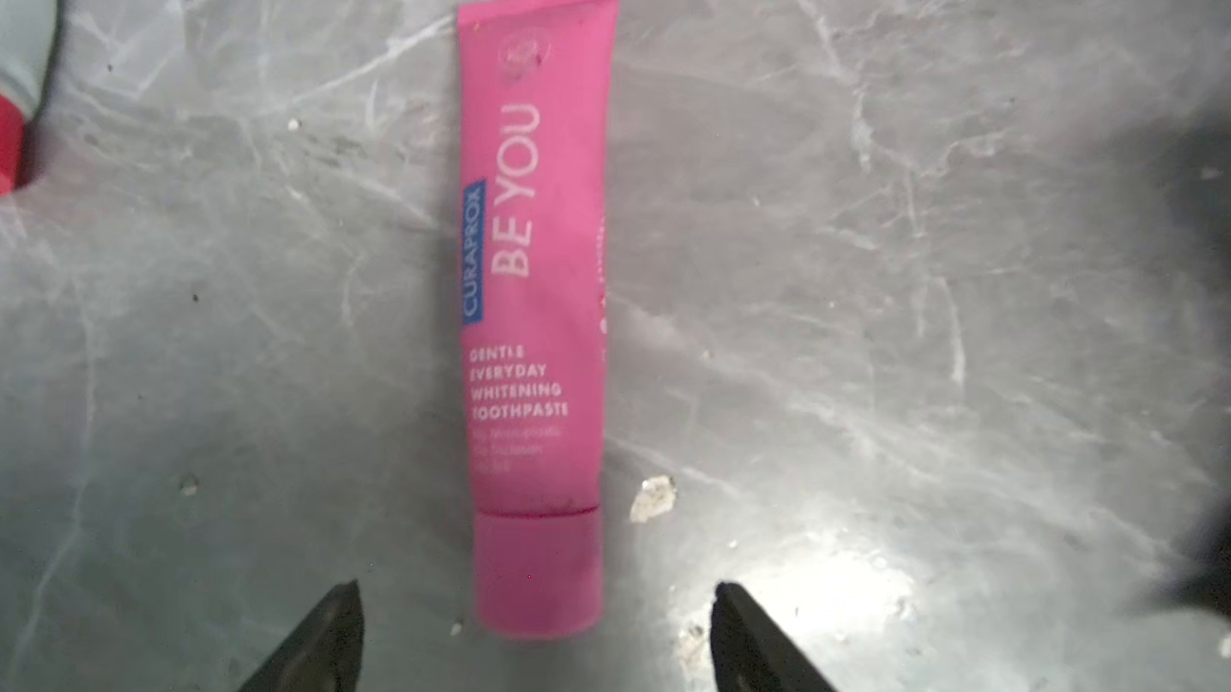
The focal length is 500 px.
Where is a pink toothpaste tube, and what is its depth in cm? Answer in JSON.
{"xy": [536, 40], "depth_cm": 12.4}
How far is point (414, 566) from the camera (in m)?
0.128
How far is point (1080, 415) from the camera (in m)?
0.133
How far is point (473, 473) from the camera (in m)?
0.115
